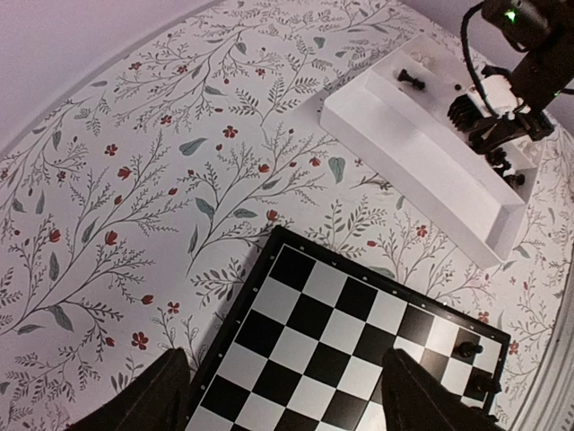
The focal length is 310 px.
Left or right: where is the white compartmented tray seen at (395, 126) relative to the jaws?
right

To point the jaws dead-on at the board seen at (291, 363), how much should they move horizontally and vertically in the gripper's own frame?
right 0.6 cm, then down 12.4 cm

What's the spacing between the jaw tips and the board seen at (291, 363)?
15.4 cm

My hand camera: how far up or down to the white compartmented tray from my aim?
up 3.0 cm

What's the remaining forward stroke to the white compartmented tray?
30.4 cm

